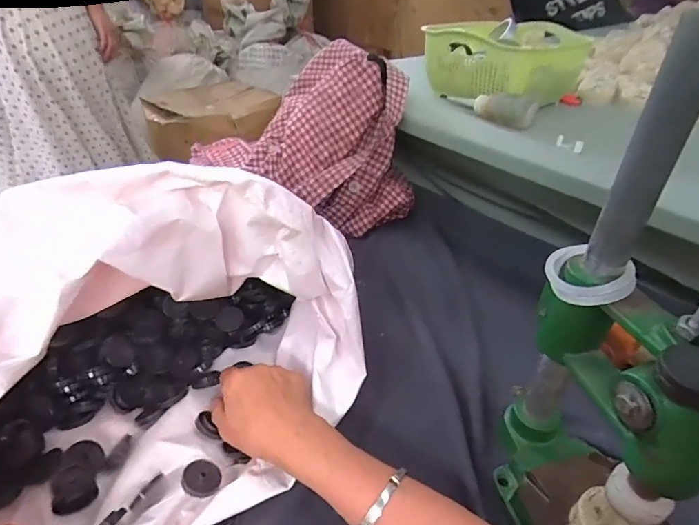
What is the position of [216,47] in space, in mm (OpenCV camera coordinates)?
(-680, -1097, 2216)

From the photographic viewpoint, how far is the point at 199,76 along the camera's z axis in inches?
81.52

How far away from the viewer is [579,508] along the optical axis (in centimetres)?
35.0

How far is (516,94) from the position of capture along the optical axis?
64.6 centimetres

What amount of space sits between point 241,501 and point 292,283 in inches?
7.73

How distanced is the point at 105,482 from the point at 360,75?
1.939 feet

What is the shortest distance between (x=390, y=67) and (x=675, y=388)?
60.6cm

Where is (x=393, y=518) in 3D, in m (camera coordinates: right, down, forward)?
(0.034, 0.193, 0.329)

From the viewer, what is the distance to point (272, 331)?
1.727 ft

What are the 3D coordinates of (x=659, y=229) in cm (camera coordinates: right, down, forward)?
(34.6, -3.7, 48.4)

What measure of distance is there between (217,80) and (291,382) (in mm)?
2054

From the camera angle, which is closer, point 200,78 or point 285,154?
point 285,154

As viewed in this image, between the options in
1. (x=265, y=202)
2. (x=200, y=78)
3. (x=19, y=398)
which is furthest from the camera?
(x=200, y=78)

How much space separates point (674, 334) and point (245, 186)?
322 mm

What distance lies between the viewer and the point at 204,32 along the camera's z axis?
220.2cm

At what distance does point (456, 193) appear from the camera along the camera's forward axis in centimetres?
90.0

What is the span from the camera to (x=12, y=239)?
0.31 meters

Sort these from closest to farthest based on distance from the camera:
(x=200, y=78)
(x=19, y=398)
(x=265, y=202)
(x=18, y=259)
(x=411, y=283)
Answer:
(x=18, y=259) < (x=265, y=202) < (x=19, y=398) < (x=411, y=283) < (x=200, y=78)

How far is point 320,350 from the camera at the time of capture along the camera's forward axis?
0.45m

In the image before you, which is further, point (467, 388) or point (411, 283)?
point (411, 283)

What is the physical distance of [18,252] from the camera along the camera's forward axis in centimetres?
31.0

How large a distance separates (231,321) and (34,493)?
234mm

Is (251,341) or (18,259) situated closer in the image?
(18,259)
